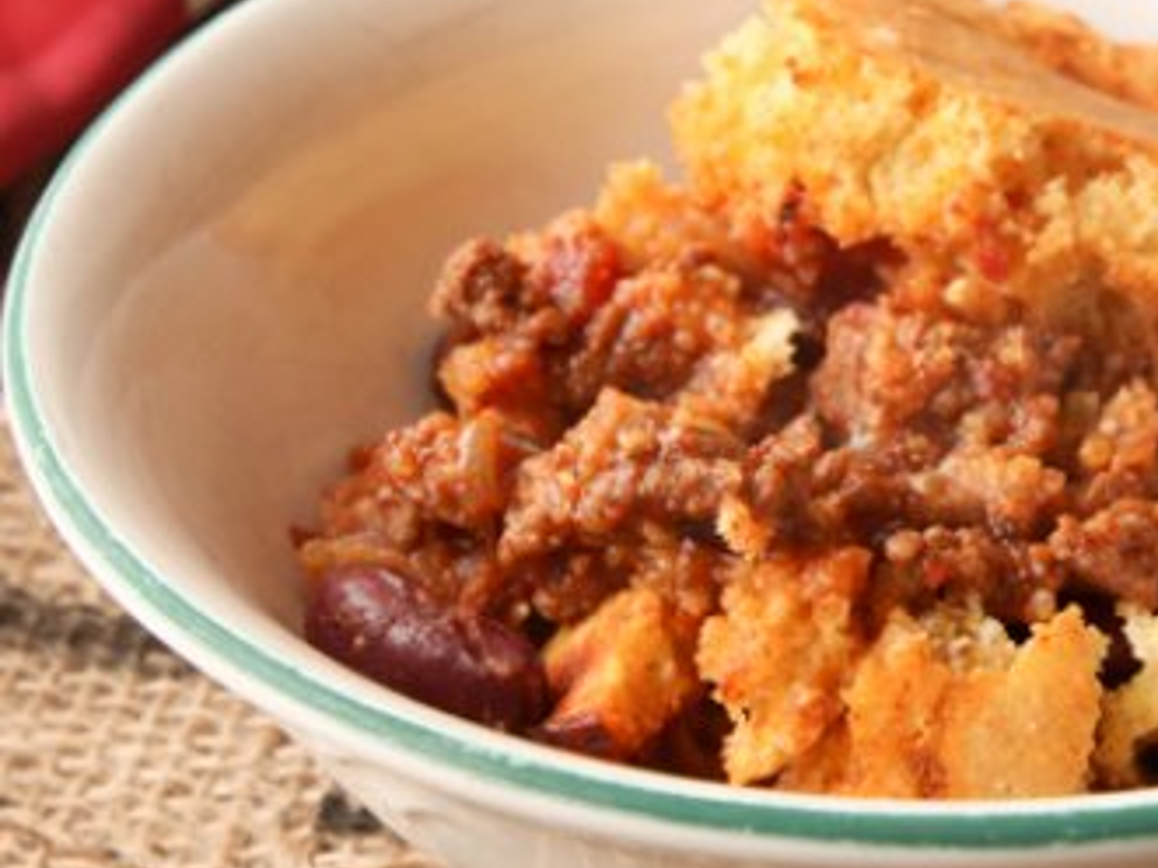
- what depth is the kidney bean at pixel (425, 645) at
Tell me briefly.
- Maybe 30.5 centimeters.
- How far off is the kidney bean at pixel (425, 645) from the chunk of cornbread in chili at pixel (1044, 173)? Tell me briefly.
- roughly 5.9 centimeters
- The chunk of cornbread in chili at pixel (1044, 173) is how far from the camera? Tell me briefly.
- Roughly 32.7 centimeters from the viewpoint.
